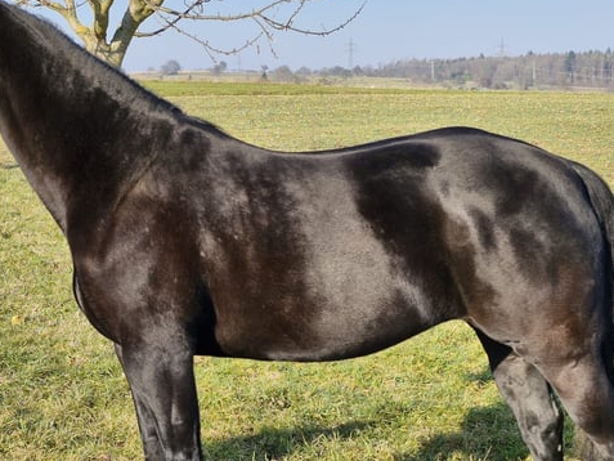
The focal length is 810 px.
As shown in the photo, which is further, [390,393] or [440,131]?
[390,393]

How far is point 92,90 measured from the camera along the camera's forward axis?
3.47 meters

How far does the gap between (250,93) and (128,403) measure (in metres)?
59.5

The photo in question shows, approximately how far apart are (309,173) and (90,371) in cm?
369

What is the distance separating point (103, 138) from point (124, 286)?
654 mm

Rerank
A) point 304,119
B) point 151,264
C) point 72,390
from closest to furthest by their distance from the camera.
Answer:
point 151,264 → point 72,390 → point 304,119

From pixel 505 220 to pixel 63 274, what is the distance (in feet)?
23.9

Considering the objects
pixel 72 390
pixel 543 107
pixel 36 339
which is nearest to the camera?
pixel 72 390

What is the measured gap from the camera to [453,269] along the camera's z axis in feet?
11.0

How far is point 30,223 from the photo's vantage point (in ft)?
41.0

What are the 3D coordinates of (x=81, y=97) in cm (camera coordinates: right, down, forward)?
(-97, -57, 346)

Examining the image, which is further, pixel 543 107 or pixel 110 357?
pixel 543 107

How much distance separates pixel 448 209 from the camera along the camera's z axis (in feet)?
10.9

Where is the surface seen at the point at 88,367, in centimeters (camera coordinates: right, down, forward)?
(-178, 111, 644)

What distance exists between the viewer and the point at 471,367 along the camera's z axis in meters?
6.66

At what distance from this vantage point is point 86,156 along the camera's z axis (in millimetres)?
3441

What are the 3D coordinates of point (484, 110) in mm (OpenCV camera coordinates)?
(9505, -6443, 44736)

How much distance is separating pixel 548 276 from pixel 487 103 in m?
49.9

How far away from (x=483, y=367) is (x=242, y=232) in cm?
386

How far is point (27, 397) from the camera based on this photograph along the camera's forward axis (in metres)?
5.78

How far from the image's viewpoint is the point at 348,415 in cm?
561

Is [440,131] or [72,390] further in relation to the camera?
[72,390]

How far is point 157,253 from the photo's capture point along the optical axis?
3.30m
